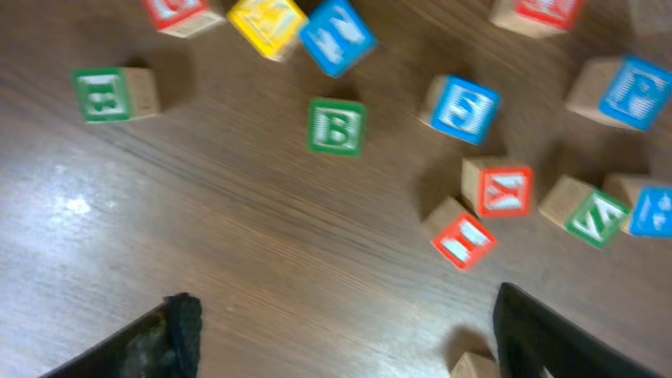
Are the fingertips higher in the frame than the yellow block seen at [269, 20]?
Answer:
No.
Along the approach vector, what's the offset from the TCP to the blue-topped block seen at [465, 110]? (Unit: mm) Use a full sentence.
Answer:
The forward distance from the fingertips along the gripper's axis to the blue-topped block seen at [465, 110] is 121 mm.
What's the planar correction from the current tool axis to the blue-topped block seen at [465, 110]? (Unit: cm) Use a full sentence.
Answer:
To center the blue-topped block seen at [465, 110] on the tool axis, the gripper moves 7.3 cm right and 2.8 cm up.
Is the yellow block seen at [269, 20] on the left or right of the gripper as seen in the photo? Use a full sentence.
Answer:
From the hand's current position, the yellow block seen at [269, 20] is to the left.
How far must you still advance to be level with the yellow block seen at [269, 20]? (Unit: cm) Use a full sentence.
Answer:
The approach depth from the fingertips to the yellow block seen at [269, 20] is about 13.2 cm.
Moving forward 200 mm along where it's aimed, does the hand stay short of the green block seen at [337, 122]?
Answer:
No.
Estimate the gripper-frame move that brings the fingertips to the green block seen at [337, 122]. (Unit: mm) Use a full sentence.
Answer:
In the end effector's frame, the offset from the fingertips to the green block seen at [337, 122] is 1 mm right, 21 mm up and 122 mm forward.
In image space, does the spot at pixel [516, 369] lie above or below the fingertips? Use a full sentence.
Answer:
The spot at pixel [516, 369] appears below the fingertips in the picture.
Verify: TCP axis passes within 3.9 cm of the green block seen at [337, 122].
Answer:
Yes.
